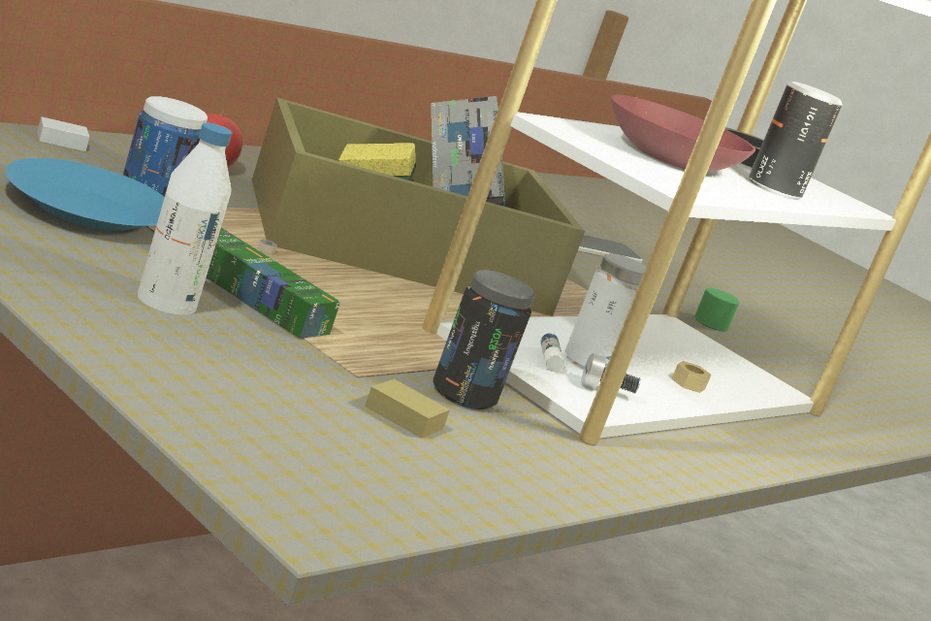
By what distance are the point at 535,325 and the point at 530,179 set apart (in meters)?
0.333

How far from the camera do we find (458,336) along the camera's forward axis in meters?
1.480

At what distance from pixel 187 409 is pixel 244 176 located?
30.77 inches

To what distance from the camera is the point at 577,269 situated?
2134 millimetres

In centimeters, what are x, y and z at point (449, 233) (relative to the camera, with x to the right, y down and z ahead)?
(-2.0, -9.5, 180.2)

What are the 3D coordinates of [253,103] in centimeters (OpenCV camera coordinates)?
(-32.6, -31.9, 224.5)

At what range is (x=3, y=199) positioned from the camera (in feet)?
5.269

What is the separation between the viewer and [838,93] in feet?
13.273

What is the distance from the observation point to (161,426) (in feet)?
4.033

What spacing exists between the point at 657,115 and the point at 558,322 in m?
0.285

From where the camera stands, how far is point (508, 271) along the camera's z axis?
183.9 centimetres

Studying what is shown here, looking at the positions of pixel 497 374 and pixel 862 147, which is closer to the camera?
pixel 497 374

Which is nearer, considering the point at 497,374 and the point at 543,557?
the point at 497,374

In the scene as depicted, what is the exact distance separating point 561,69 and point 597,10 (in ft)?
0.639

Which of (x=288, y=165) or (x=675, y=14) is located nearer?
(x=288, y=165)

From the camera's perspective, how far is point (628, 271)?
1.638m

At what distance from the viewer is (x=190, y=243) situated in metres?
1.440

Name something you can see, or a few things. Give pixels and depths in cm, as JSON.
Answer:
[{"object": "sponge", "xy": [382, 158], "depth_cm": 181.9}, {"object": "block", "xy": [407, 408], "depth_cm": 138.8}]
